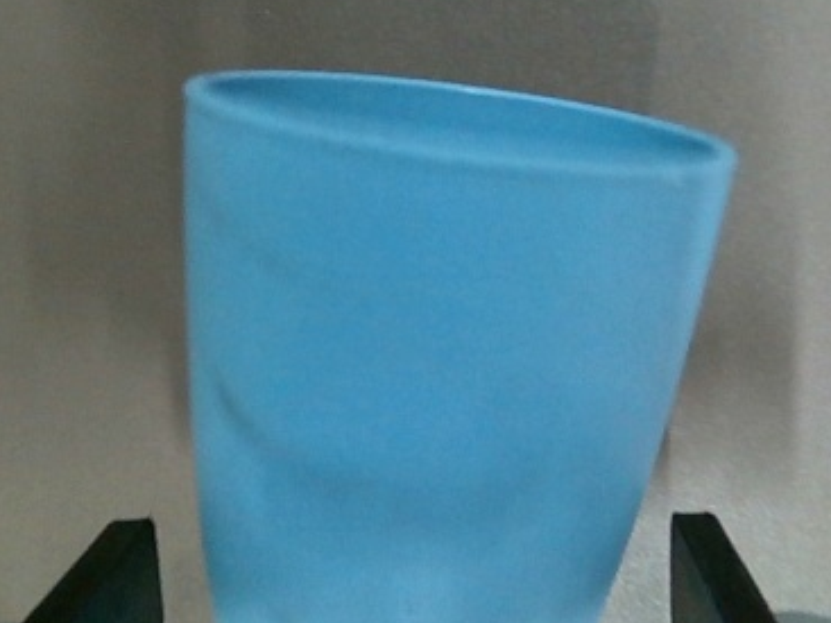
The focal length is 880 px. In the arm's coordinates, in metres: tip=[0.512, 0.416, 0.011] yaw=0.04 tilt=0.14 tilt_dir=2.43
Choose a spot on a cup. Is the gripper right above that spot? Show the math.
Cup: at (447, 431)
Spot straight below the gripper: (416, 546)
Gap right in the picture: about 0.009 m
Gap up in the picture: about 0.029 m
Picture right, in the arm's axes = (cos(yaw), sin(yaw)) = (cos(0.04), sin(0.04)) = (0.999, 0.040)
Picture up, in the arm's axes = (-sin(yaw), cos(yaw)) = (-0.040, 0.999)
Move = gap right * picture right + gap up * picture up = 0.009 * (0.999, 0.040) + 0.029 * (-0.040, 0.999) = (0.008, 0.029) m
Target = tip + move = (0.512, 0.416) + (0.008, 0.029) = (0.520, 0.445) m
Distance to move = sqrt(0.008^2 + 0.029^2) = 0.030 m
Lined up (within 0.02 m)? 0.030 >= 0.02, so no
